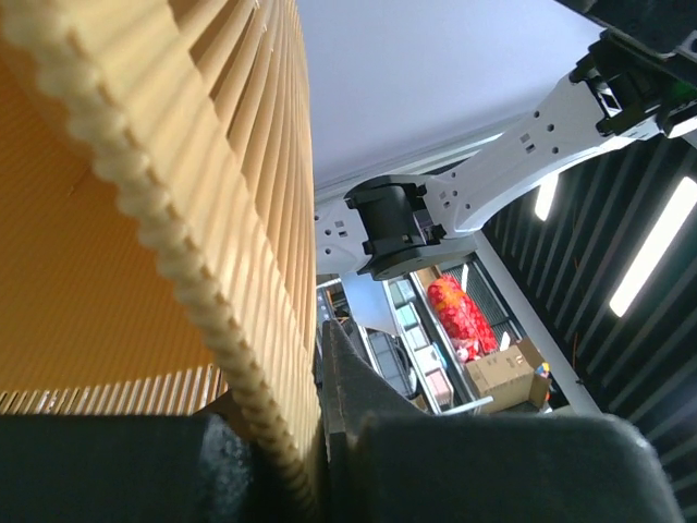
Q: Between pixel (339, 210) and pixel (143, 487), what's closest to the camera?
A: Pixel (143, 487)
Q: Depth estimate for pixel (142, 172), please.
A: 42 mm
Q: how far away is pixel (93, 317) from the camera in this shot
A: 171 mm
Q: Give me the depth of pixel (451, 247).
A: 502 mm
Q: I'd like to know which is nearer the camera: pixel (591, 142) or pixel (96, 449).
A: Pixel (96, 449)
